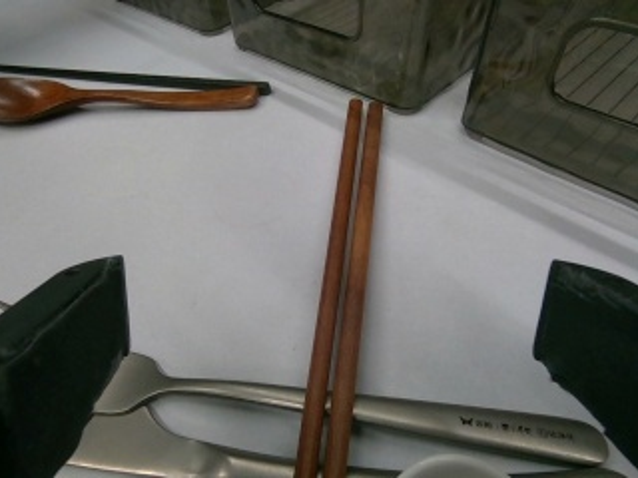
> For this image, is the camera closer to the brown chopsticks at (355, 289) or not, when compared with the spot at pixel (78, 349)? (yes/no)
No.
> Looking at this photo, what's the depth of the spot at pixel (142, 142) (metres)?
0.231 metres.
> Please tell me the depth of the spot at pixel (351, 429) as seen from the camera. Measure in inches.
4.9 inches.
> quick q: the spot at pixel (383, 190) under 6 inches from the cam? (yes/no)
No.
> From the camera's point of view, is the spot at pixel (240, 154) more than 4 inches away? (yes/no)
Yes.
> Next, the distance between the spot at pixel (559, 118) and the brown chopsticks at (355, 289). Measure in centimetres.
11.0 centimetres.
